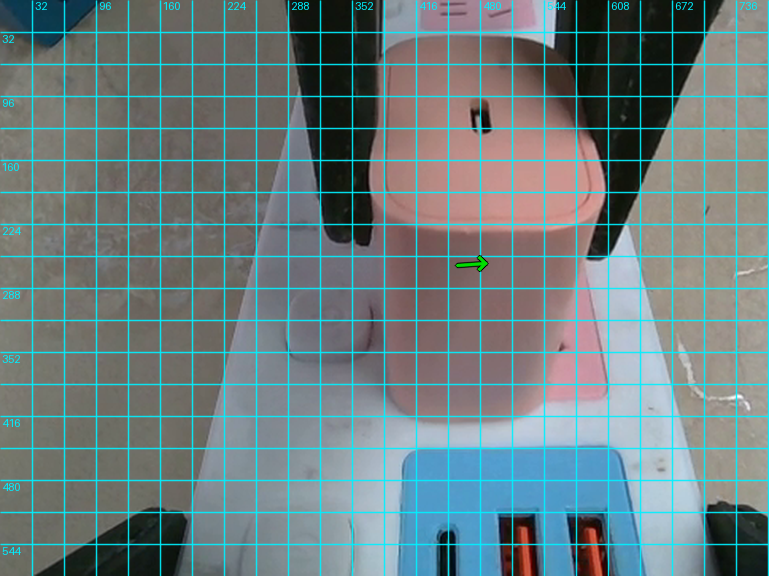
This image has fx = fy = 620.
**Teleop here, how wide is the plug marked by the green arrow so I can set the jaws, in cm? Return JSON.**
{"estimate_cm": 2.5}

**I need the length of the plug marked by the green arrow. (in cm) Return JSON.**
{"estimate_cm": 5.7}

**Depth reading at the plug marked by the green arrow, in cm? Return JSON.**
{"estimate_cm": 7.1}

